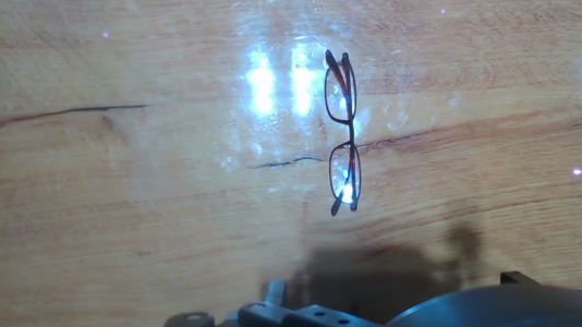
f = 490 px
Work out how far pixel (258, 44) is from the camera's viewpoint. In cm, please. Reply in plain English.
The range from the camera to pixel (258, 44) is 42.7cm.
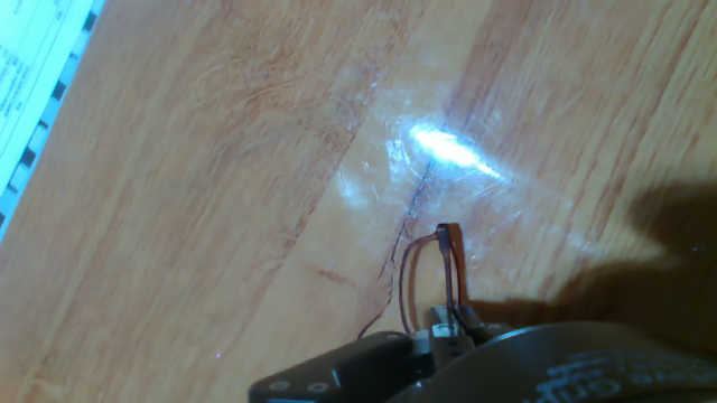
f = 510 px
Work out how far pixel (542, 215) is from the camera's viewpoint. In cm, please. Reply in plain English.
The range from the camera to pixel (542, 215) is 21.9cm.
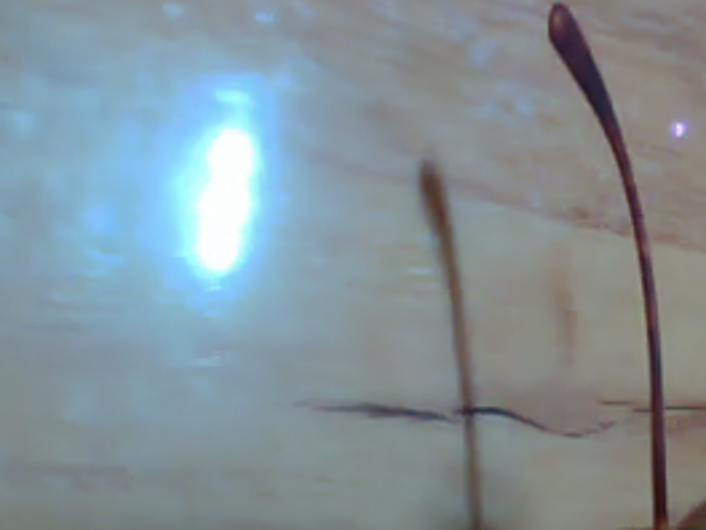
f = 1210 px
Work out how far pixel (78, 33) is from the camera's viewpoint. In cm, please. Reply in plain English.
The range from the camera to pixel (78, 33) is 29.8cm.
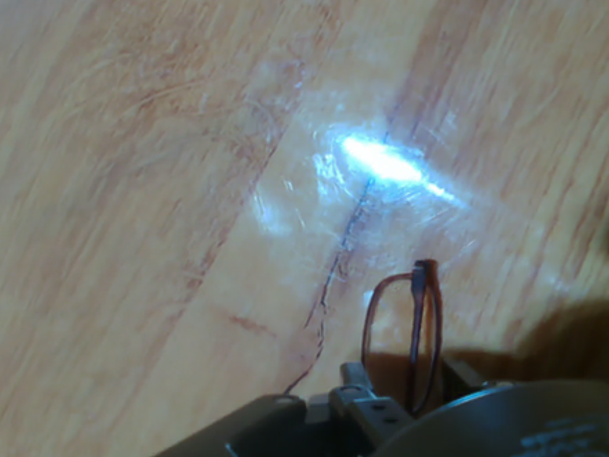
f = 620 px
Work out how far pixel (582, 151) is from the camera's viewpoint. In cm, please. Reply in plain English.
The range from the camera to pixel (582, 151) is 21.3cm.
